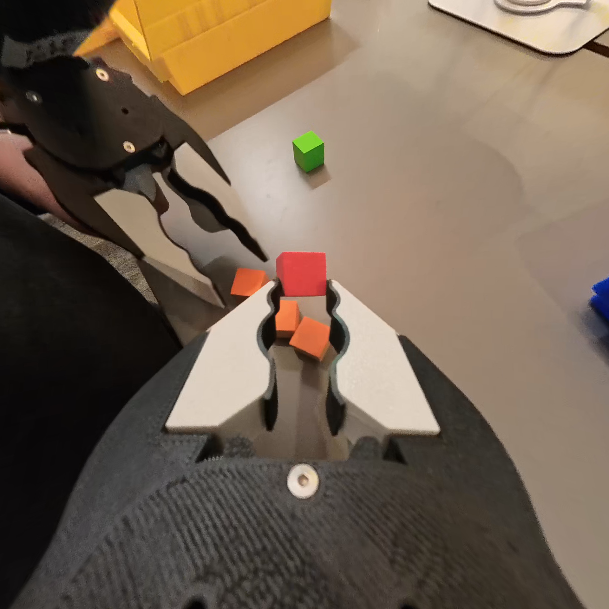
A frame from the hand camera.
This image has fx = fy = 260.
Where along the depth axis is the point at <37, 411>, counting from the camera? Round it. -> 0.12 m
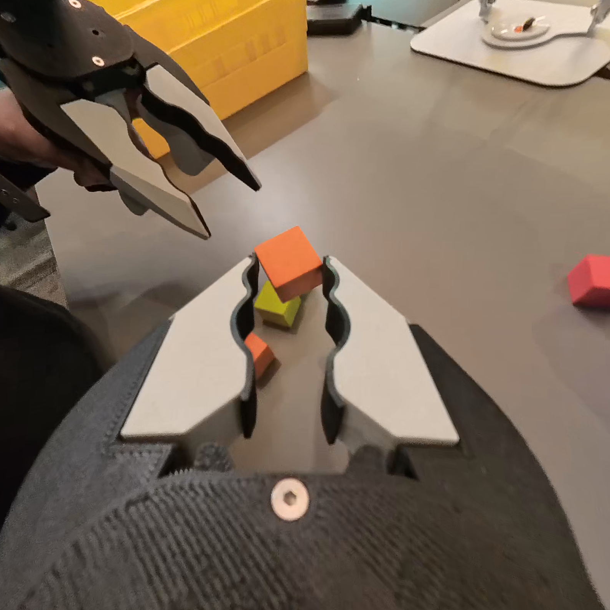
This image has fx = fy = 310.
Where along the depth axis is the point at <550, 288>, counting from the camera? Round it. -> 0.23 m
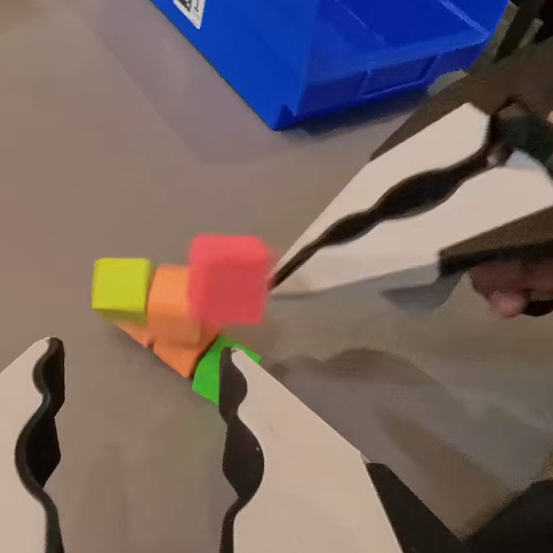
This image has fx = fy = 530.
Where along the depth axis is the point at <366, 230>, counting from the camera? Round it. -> 0.24 m
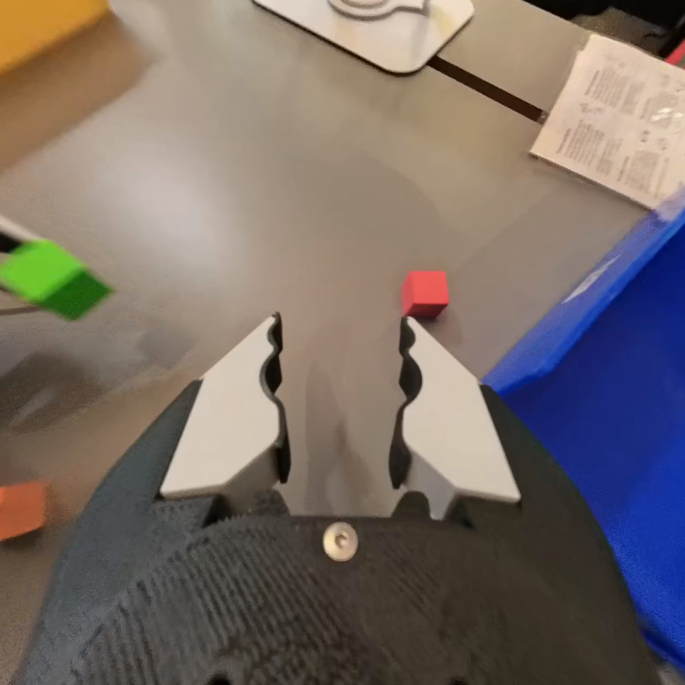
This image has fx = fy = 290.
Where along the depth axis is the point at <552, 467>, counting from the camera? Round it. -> 0.07 m
